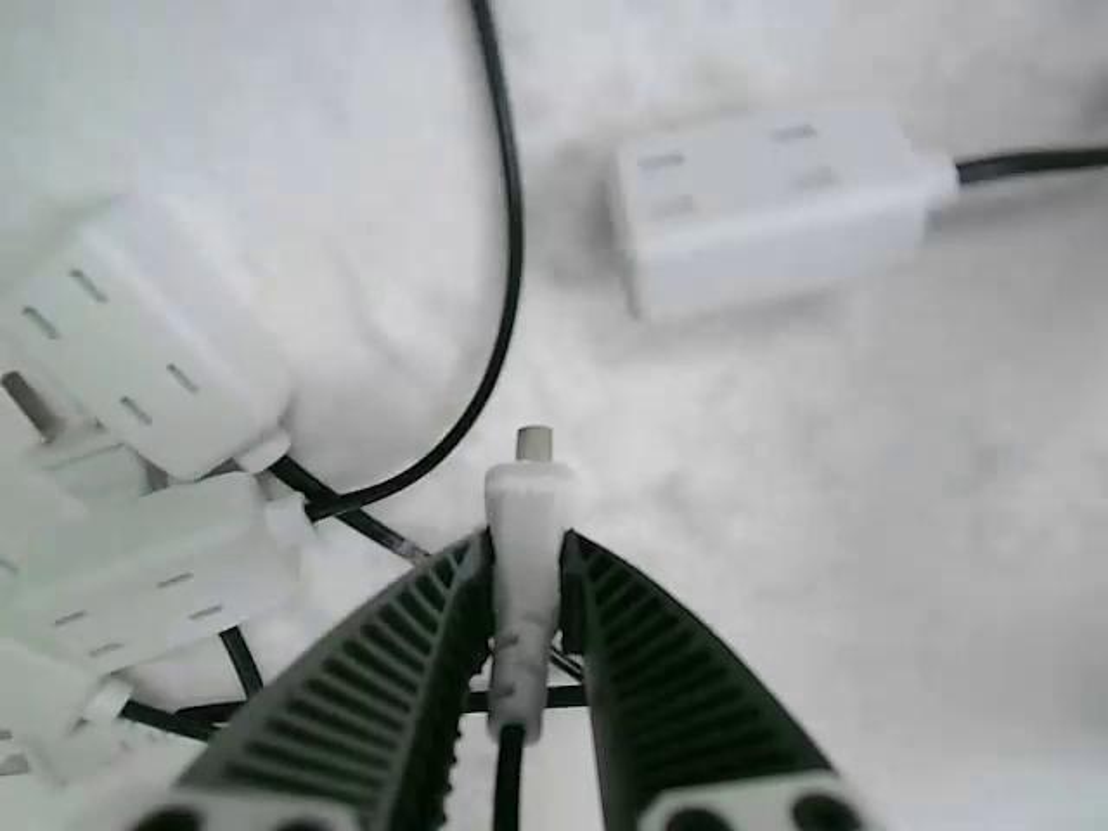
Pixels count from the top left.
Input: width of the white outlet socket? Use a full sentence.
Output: The physical width of the white outlet socket comes out to 31 mm.
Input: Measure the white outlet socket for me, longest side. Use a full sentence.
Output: The physical length of the white outlet socket comes to roughly 56 mm.
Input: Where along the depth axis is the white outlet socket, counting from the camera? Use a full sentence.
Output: The white outlet socket lies at roughly 126 mm from the camera.
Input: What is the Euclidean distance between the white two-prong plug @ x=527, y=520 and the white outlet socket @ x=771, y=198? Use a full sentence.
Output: The real-world distance between the white two-prong plug and the white outlet socket is approximately 64 mm.
